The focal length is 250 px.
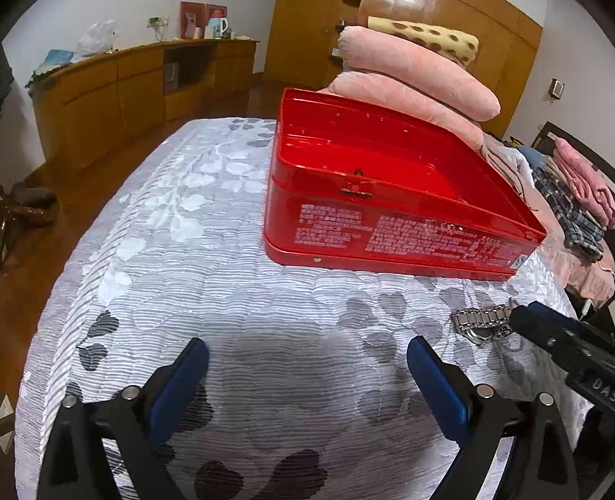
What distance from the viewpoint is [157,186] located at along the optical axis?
0.194 meters

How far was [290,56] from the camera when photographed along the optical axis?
9.527ft

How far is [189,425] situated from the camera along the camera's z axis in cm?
8.4

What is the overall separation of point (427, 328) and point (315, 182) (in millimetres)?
114

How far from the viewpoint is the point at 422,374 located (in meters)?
0.089

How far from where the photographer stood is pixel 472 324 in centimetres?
14.2

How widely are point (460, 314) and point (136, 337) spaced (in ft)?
0.665

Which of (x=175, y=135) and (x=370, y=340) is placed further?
(x=175, y=135)

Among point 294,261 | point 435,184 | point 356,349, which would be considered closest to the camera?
point 356,349

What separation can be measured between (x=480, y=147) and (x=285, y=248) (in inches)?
40.62

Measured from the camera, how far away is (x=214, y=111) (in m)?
1.729

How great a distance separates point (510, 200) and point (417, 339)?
22.4 centimetres

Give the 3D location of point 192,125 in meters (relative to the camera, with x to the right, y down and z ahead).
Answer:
(-0.164, -0.182, 0.306)

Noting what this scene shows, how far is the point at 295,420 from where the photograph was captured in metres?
0.096

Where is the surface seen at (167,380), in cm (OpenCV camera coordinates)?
(-5.0, 4.5, 7.0)

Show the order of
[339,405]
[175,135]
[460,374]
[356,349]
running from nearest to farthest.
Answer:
[460,374], [339,405], [356,349], [175,135]

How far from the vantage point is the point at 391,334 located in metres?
0.139

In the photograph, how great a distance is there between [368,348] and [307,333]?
0.035 m

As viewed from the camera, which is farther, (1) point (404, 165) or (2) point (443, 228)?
(1) point (404, 165)

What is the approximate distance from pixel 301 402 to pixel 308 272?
80mm

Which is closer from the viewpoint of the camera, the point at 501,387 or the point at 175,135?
the point at 501,387

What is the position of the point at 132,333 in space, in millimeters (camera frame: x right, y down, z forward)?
(-94, 43, 106)

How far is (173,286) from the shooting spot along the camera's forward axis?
0.132m
